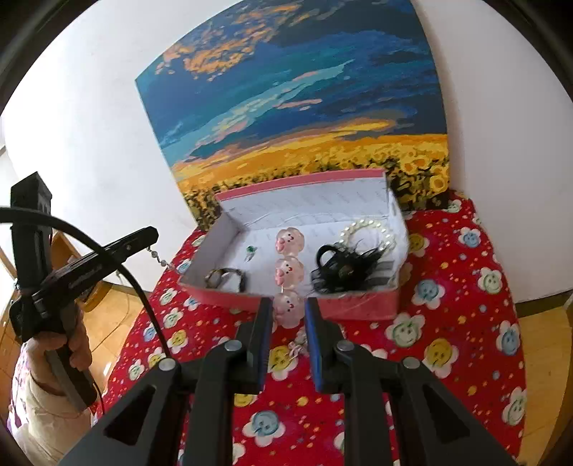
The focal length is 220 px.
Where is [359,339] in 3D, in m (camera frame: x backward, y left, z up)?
(-0.199, -0.073, -0.092)

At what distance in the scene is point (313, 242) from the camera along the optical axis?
12.78 inches

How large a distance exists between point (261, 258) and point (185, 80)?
342mm

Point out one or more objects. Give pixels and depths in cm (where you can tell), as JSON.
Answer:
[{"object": "black feathery hair tie", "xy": [343, 269]}, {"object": "green-stone ring", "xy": [250, 248]}, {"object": "pink open box", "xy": [358, 308], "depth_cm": 19.6}, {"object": "pearl bracelet", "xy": [369, 229]}, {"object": "dark bangle", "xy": [225, 277]}]

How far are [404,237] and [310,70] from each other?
247 mm

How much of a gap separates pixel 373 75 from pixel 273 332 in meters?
0.35

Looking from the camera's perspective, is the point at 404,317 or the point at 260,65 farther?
the point at 260,65

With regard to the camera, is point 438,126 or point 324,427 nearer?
point 324,427

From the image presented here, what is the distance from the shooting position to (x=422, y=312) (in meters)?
0.19

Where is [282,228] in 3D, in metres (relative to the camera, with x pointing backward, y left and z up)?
(-0.381, 0.008, 0.035)

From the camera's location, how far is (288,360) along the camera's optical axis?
209 millimetres

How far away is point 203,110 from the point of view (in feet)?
0.98

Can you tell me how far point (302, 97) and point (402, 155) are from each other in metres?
0.16

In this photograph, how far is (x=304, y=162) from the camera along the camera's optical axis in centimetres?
31.7

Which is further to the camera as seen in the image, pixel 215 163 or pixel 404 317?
pixel 215 163

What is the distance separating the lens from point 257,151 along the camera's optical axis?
0.33 m

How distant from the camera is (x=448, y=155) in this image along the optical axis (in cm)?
23.1

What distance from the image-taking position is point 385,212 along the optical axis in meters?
0.30
